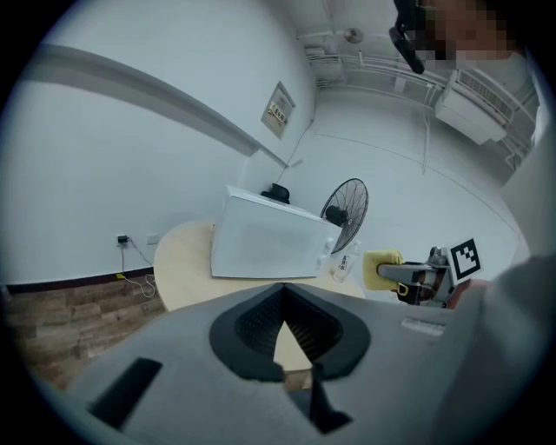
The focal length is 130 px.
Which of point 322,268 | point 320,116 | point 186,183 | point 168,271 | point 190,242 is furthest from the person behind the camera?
point 320,116

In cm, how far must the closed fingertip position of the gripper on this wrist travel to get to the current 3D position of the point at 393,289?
23.2

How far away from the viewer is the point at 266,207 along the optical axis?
34.7 cm

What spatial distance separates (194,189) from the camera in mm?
1013

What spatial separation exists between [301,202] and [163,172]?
162.1 centimetres

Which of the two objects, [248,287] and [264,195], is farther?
[264,195]

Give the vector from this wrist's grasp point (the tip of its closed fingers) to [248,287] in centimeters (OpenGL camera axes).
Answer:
(-11.4, -15.5, -26.5)

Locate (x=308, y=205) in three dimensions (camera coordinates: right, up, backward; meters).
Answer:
(0.376, 0.212, -1.828)

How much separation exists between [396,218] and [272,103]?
1.968m

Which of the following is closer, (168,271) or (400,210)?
(168,271)

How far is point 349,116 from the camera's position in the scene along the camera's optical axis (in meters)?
1.499

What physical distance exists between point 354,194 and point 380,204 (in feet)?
2.068

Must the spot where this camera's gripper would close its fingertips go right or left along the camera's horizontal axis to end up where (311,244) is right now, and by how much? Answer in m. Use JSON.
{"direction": "right", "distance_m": 0.099}

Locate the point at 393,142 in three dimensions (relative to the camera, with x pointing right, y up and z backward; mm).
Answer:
(1481, 1043, -1268)

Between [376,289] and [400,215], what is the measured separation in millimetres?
1688

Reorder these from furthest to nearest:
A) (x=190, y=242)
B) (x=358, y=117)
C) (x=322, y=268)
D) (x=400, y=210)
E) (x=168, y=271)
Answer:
(x=358, y=117), (x=400, y=210), (x=322, y=268), (x=190, y=242), (x=168, y=271)

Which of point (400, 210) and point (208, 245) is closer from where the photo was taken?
point (208, 245)

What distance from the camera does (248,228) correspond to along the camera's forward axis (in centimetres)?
34.5

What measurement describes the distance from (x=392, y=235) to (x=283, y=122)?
6.377 feet

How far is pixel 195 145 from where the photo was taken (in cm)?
85.9

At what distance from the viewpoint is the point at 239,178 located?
1.391 metres

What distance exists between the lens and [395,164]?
4.237 ft

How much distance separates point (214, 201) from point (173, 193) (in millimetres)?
415

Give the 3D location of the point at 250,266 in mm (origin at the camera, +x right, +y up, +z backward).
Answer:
(-98, -142, -387)

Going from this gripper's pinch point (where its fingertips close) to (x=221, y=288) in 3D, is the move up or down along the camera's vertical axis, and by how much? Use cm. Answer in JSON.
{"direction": "down", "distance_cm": 13.8}

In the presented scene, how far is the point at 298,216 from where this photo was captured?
0.404m

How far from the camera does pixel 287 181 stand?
1887 mm
